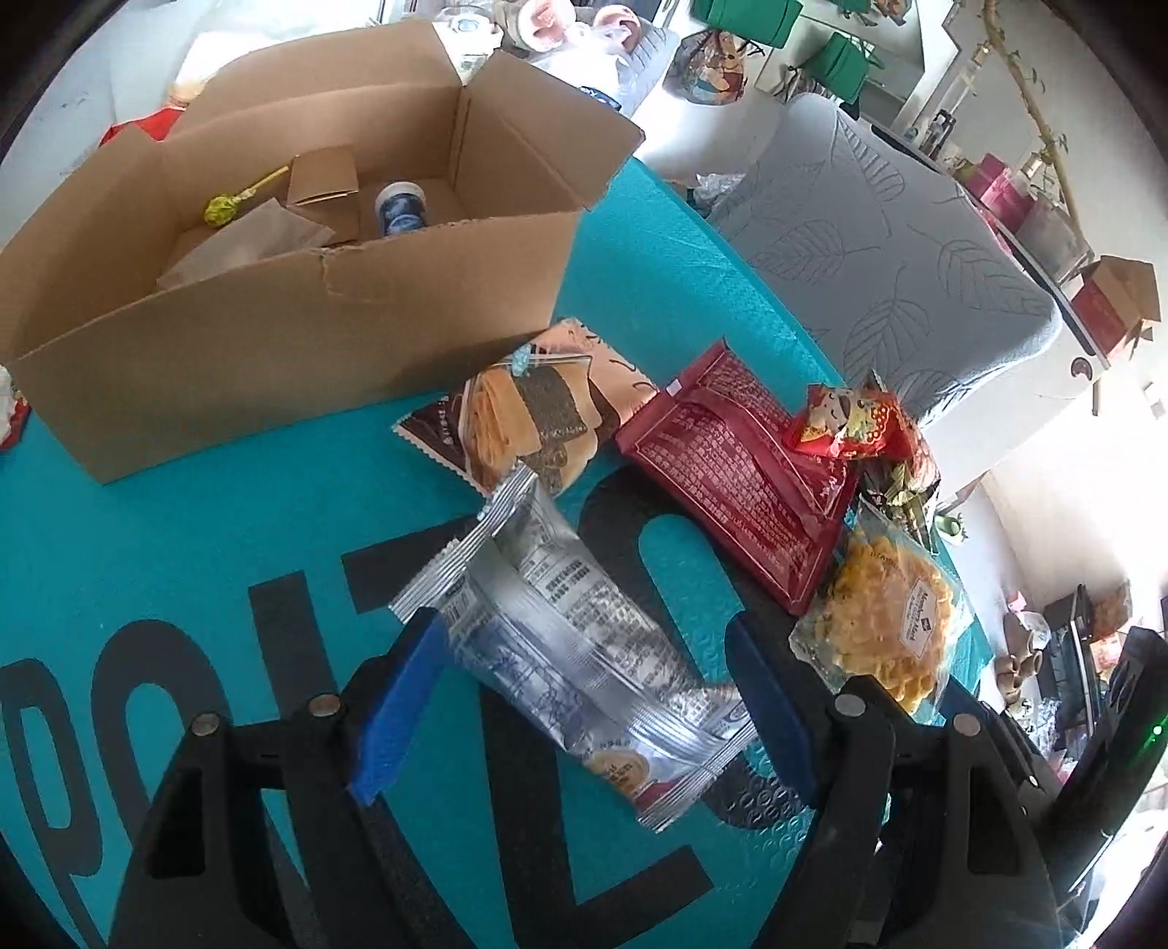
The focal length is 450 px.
Looking through the camera, how would the cardboard box at pixel (233, 347) have to move, left/right, up/down and forward/back, to end up at the larger cereal packet at pixel (545, 406)?
A: left: 101 millimetres; down: 15 millimetres; forward: 61 millimetres
B: right: 101 millimetres; down: 15 millimetres; forward: 61 millimetres
Answer: B
Robot gripper fingers open to 100 millimetres: is the larger cereal packet narrow enough to fit between them?
A: No
B: Yes
Answer: B
